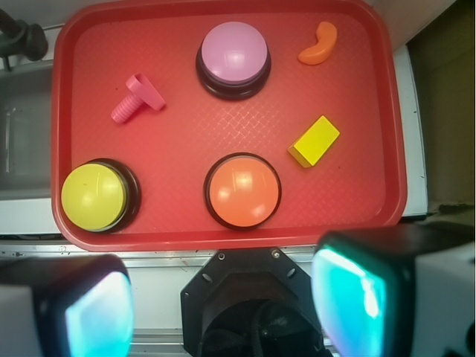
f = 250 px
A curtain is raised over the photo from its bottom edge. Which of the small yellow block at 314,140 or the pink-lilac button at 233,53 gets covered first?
The small yellow block.
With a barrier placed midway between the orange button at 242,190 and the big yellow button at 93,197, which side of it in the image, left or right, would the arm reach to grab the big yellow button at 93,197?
Left.
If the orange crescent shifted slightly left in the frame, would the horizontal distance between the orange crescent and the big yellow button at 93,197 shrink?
Yes.
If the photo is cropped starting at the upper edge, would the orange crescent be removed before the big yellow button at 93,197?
Yes.
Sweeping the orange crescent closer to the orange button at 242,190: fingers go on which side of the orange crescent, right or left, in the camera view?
Right.
